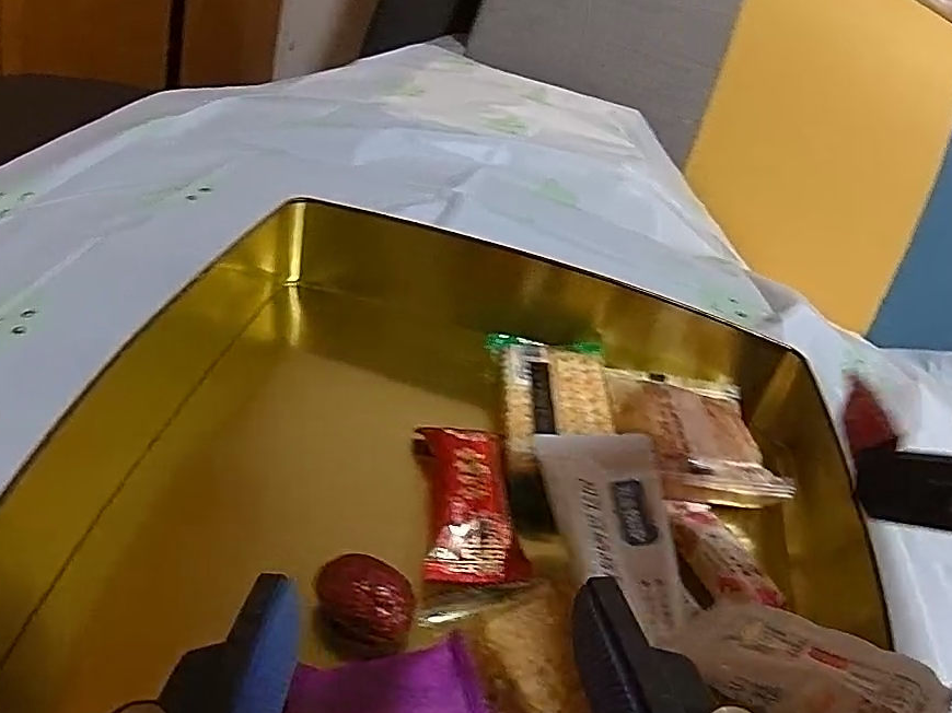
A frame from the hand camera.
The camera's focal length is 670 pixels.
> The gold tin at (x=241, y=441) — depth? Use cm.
I'd estimate 25.9 centimeters.
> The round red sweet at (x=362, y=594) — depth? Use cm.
I'd estimate 19.8 centimeters.
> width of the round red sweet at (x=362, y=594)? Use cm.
Maybe 3.2 centimeters.
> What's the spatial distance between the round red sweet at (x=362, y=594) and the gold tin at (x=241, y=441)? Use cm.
approx 9.2 centimeters
